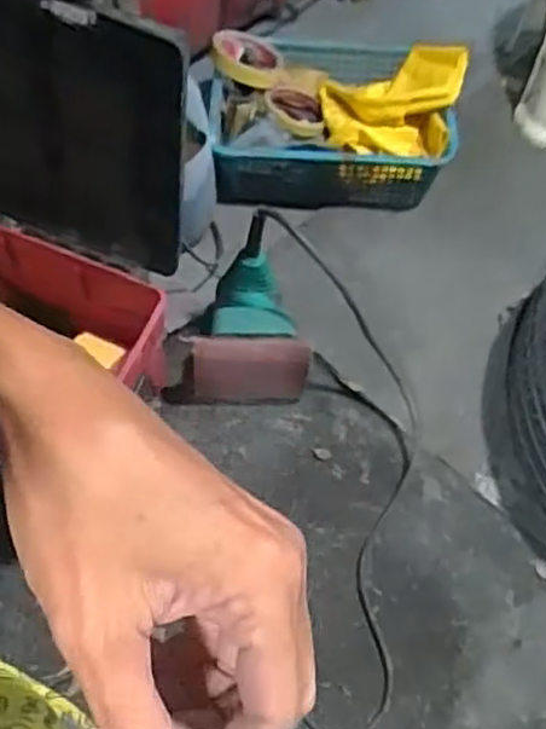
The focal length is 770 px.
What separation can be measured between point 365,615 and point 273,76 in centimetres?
71.9

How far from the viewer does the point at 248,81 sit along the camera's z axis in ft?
3.55

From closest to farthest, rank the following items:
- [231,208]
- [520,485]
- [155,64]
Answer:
[155,64] < [520,485] < [231,208]

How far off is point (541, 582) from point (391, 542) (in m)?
0.16

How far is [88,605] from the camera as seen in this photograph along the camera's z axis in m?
0.21

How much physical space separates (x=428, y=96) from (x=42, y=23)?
584 mm

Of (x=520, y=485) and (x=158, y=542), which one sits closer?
(x=158, y=542)

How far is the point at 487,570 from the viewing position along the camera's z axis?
0.79m

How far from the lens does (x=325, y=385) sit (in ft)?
2.96

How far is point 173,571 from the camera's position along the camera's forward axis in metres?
0.21

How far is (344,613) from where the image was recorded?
761mm

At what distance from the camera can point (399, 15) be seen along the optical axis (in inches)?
53.63

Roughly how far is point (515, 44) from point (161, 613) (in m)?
1.26

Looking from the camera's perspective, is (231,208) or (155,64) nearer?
(155,64)

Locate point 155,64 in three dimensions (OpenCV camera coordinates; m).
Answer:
(-0.083, -0.203, 0.584)

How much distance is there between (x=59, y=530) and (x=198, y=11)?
1.13 m

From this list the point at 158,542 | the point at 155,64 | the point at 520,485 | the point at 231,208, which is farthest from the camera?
the point at 231,208

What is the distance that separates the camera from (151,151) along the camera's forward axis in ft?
2.13

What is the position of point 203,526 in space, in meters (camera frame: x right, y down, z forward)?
(-0.020, 0.047, 0.216)

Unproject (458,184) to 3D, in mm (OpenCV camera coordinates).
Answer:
(260, -241, 1144)

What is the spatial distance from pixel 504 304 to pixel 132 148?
52.7 cm

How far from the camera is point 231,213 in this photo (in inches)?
43.31
